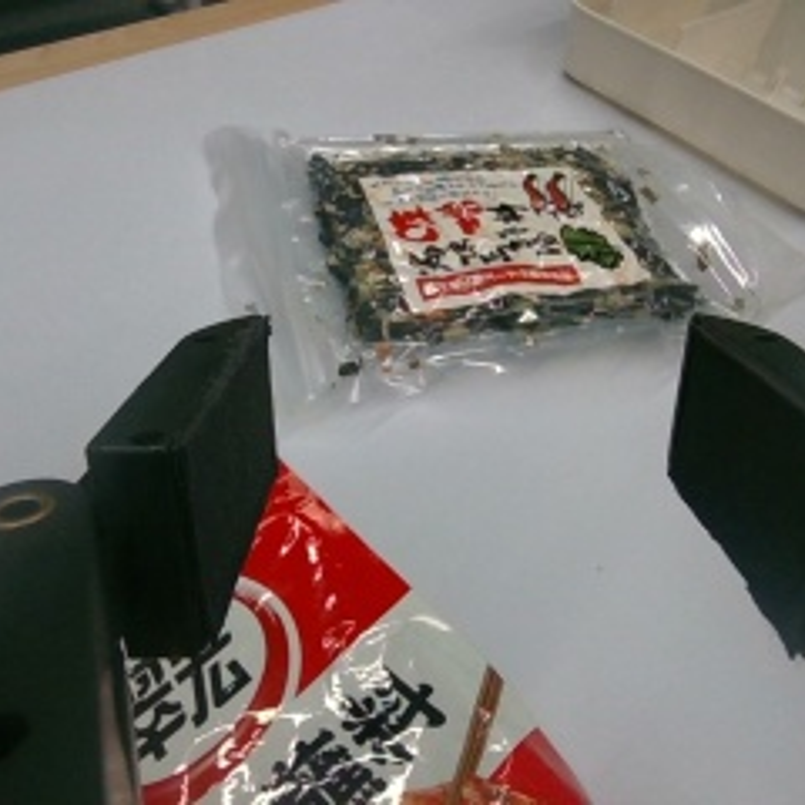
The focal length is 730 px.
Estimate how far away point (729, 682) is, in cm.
24.4
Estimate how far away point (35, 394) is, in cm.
27.7
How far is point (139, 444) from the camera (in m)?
0.074
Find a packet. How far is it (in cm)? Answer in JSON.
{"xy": [431, 253], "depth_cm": 33.5}
